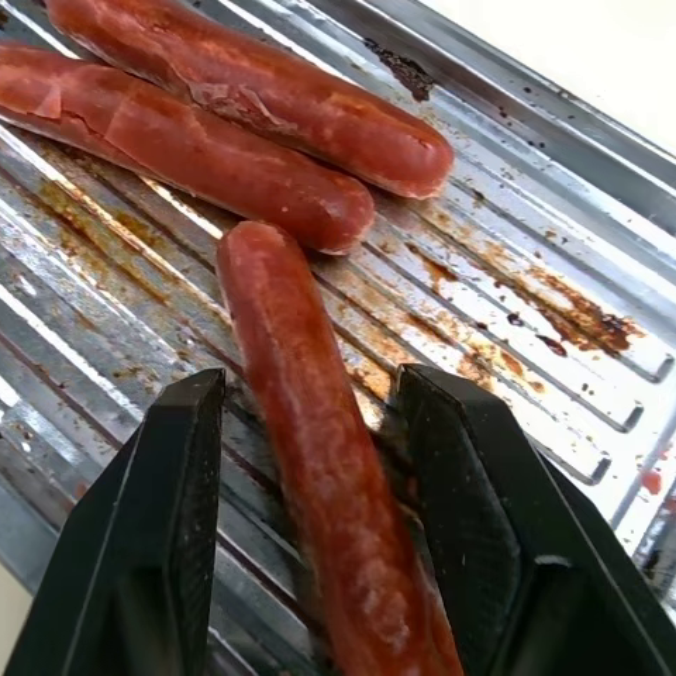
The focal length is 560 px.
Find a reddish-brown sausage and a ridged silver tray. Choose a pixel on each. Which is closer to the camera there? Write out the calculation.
Reddish-brown sausage: at (386, 620), depth ≈ 8.1 cm
Ridged silver tray: at (33, 289), depth ≈ 11.2 cm
Compare the depths: 8.1 < 11.2
Answer: reddish-brown sausage
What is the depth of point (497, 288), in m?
0.115
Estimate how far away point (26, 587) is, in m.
0.094
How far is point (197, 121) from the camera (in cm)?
11.0
